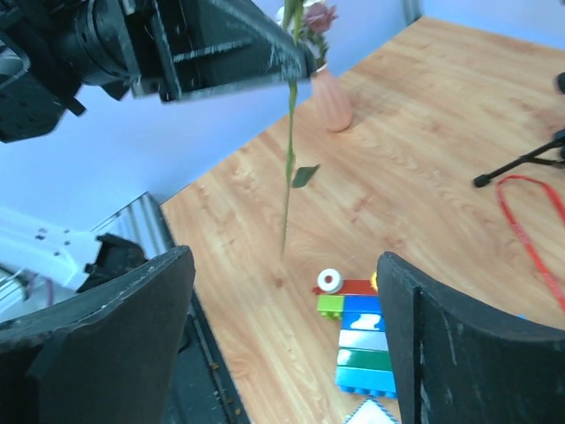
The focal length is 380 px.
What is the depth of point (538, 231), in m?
0.443
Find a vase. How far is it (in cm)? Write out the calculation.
Pixel: (332, 103)
Endpoints: (315, 105), (344, 93)
Apparent size = sqrt((344 - 315)^2 + (105 - 93)^2) = 31 px
Real size: about 5.4 cm
Distance = focal length * real size / apparent size = 380 * 5.4 / 31 = 66.2 cm
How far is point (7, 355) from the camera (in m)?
0.056
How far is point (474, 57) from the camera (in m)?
0.682
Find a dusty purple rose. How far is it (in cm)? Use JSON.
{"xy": [317, 19], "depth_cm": 54.3}
